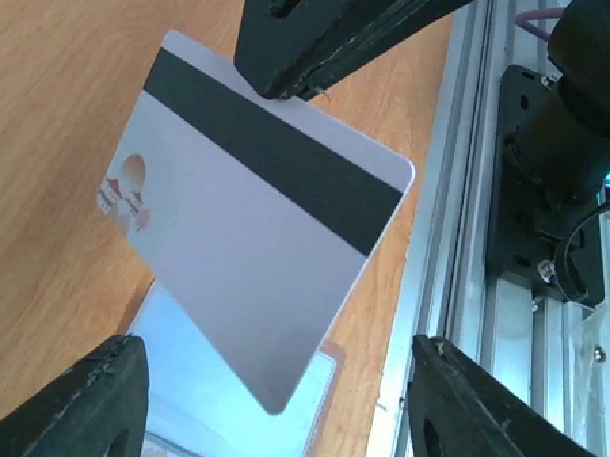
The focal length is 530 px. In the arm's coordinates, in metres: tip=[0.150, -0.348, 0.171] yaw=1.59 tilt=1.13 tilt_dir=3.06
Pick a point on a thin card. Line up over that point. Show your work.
Thin card: at (256, 204)
Going straight down, the gripper lands at: (275, 372)
Offset right in the picture: about -0.005 m
Offset up in the picture: about 0.030 m
Picture right, in the arm's axes = (cos(yaw), sin(yaw)) = (cos(1.59), sin(1.59)) = (-0.019, 1.000)
Picture up, in the arm's axes = (-sin(yaw), cos(yaw)) = (-1.000, -0.019)
Move = offset right * picture right + offset up * picture up = -0.005 * (-0.019, 1.000) + 0.030 * (-1.000, -0.019) = (-0.030, -0.006) m
New position = tip + move = (0.150, -0.348) + (-0.030, -0.006) = (0.120, -0.354) m
Length of the move = sqrt((-0.030)^2 + (-0.006)^2) = 0.031 m
Already lined up (within 0.02 m)? 0.031 >= 0.02, so no
